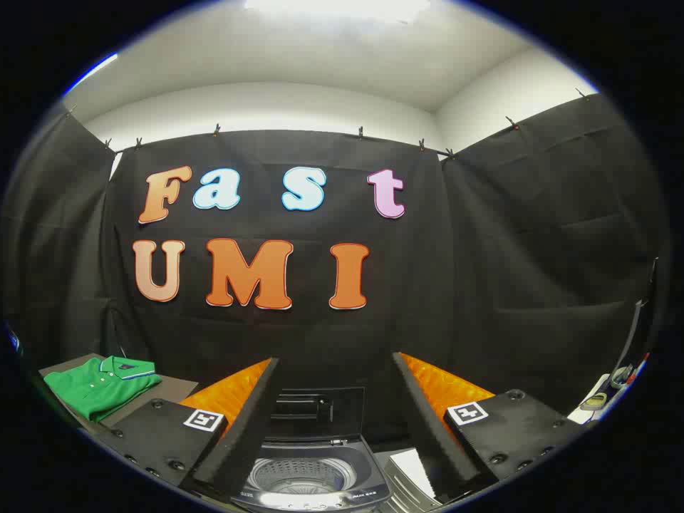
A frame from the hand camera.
Question: Tell me the distance from the viewpoint to the spot at pixel column 197, row 327. (Unit: inches) Answer in JSON.
Answer: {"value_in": 34.8}

Question: Which is nearer in depth, the spot at pixel column 465, row 155 or the spot at pixel column 299, row 268? Answer in JSON.
Answer: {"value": "spot at pixel column 299, row 268"}

Question: What's the camera's distance to the spot at pixel column 295, row 162 in inches? Answer in JSON.
Answer: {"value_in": 42.7}

Question: How far off is the spot at pixel column 450, row 337 from whoever took this picture in inches? Answer in JSON.
Answer: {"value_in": 40.9}

Question: Please report the distance between the lens and the spot at pixel column 467, row 236. (Unit: inches) Answer in JSON.
Answer: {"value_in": 42.0}

Question: need distance the spot at pixel column 450, row 337 to the spot at pixel column 197, row 327
(Unit: inches) Answer in JSON.
Answer: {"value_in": 49.0}

Question: The spot at pixel column 455, row 332: less than 31 inches from camera? Answer in JSON.
Answer: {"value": false}

